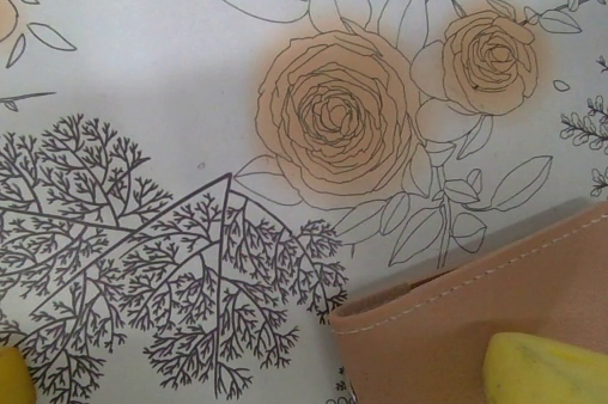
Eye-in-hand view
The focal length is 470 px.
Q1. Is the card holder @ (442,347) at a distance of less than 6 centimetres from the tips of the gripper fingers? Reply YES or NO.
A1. YES.

